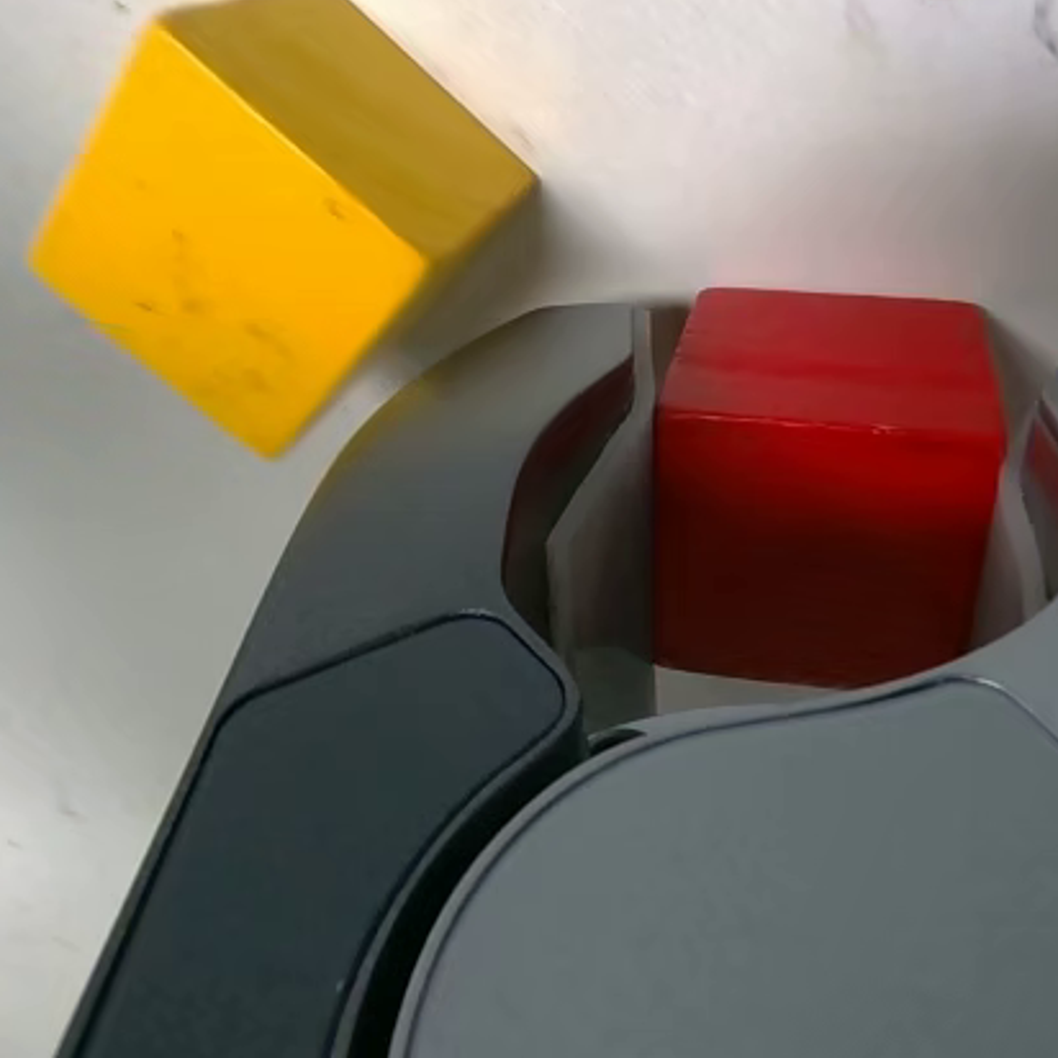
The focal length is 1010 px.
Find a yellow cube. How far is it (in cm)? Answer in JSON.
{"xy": [278, 178], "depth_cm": 10.7}
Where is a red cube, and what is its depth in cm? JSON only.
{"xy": [833, 427], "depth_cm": 10.6}
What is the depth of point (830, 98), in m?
0.13
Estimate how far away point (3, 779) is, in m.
0.25
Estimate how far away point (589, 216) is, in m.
0.14
